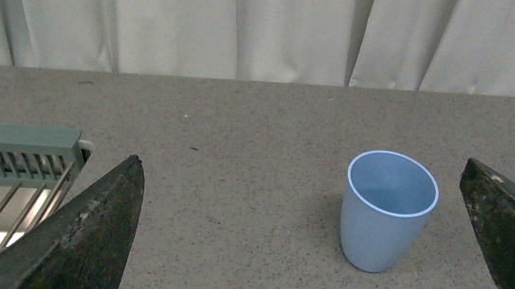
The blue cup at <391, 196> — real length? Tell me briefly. 11.5 cm end to end.
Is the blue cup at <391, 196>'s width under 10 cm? Yes
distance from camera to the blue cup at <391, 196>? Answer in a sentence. The camera is 38.3 cm from the blue cup at <391, 196>.
